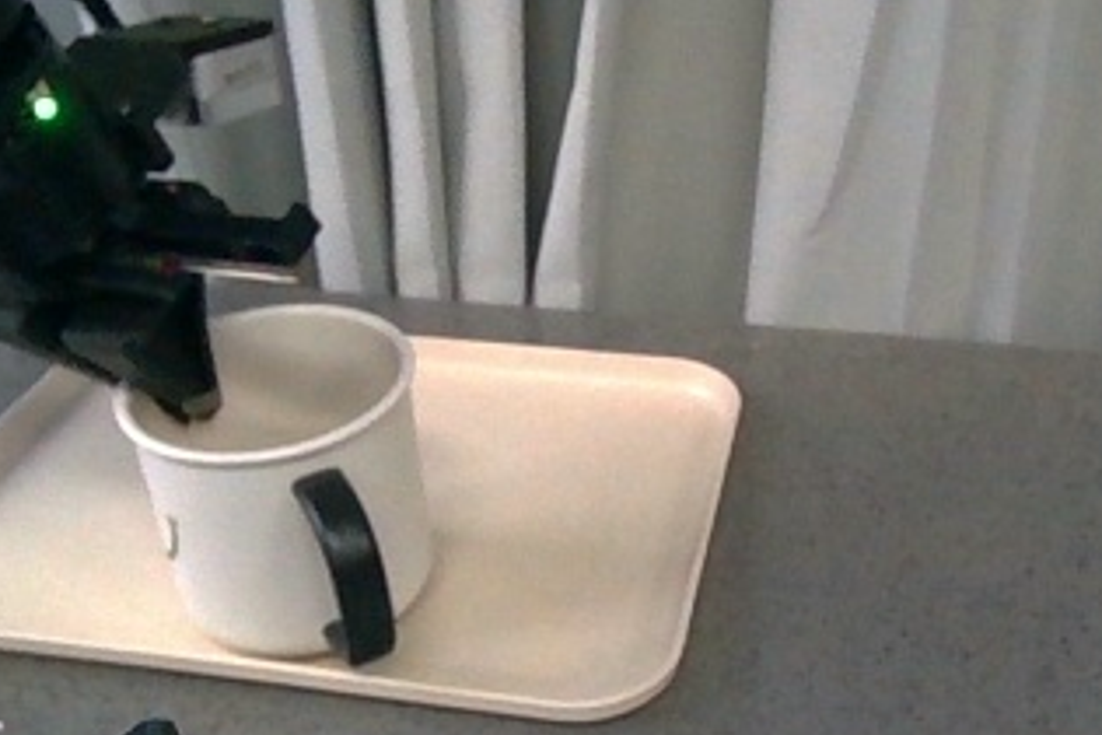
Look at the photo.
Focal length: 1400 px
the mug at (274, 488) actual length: 12.1 cm.
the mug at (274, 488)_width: 8.6 cm.
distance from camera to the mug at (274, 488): 42.1 cm.
